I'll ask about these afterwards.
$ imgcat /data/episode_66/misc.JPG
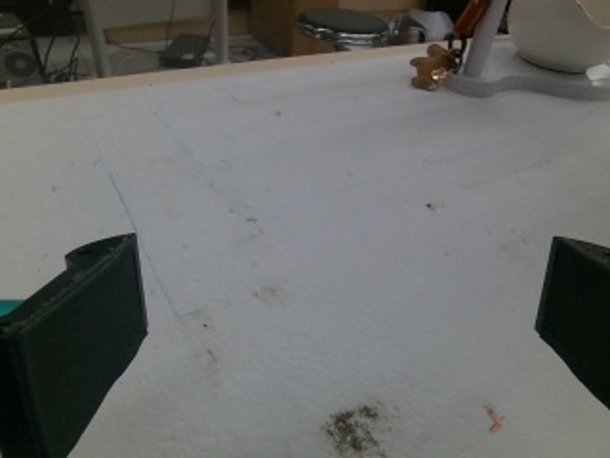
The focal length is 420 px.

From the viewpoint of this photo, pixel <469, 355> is 18.5 cm away.
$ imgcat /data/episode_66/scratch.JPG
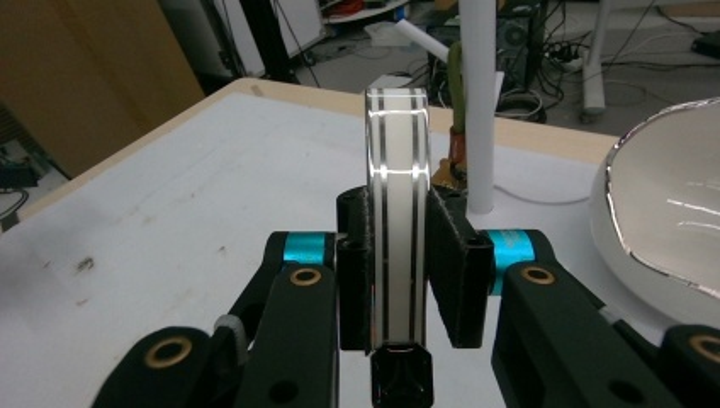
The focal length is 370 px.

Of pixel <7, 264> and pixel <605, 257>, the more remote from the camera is pixel <7, 264>.
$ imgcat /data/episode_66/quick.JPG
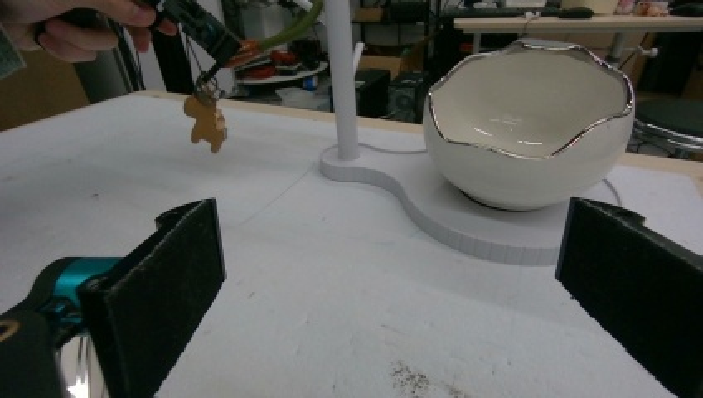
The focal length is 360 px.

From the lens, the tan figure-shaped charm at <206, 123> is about 31.3 cm away.
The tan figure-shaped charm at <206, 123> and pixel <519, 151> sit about 26.6 cm from each other.
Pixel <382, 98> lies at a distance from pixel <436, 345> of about 178.3 cm.
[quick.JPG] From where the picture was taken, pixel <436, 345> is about 18.9 cm away.
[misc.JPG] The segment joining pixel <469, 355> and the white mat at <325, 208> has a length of 11.7 cm.
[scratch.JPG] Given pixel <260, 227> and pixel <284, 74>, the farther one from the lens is pixel <284, 74>.
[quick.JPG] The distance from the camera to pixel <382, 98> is 186.6 cm.
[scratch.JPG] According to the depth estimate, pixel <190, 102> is 201.7 cm from the camera.
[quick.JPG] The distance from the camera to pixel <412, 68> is 258.9 cm.
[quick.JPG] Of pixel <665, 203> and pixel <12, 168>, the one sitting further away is pixel <12, 168>.
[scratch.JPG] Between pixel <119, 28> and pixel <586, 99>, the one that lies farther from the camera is pixel <119, 28>.
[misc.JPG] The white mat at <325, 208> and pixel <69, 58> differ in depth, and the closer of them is the white mat at <325, 208>.
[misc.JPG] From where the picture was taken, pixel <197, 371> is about 16.7 cm away.
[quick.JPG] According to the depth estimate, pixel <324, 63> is 315.5 cm from the camera.
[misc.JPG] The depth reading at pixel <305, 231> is 23.9 cm.
